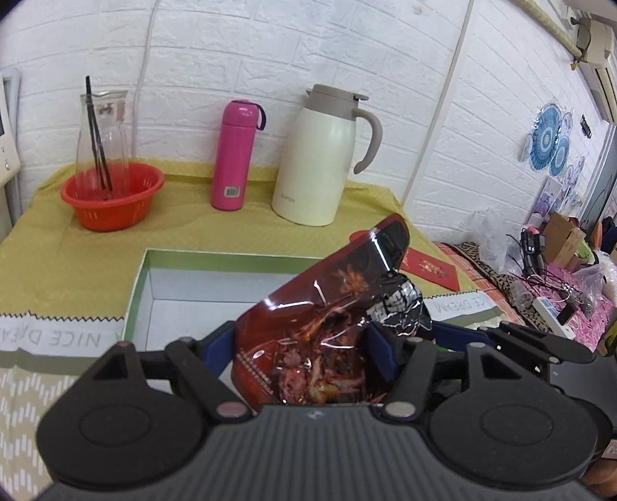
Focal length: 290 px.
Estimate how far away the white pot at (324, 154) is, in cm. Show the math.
Actual span ≈ 14.7 cm
Edges: (285, 140), (360, 172)
Apparent span = sqrt((360 - 285)^2 + (172 - 140)^2) = 82 px
Depth = focal length * actual span / apparent span = 290 * 14.7 / 82 = 52.0 cm
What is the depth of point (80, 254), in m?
0.293
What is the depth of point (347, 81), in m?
0.512
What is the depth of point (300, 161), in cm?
48.7
